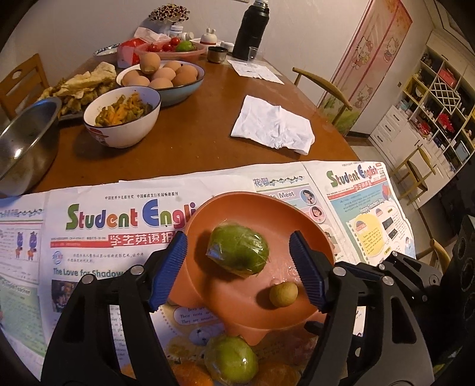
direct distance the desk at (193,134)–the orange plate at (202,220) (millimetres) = 156
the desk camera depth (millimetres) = 269
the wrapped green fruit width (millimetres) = 52
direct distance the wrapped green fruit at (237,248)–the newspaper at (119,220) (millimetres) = 125
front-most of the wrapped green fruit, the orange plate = wrapped green fruit
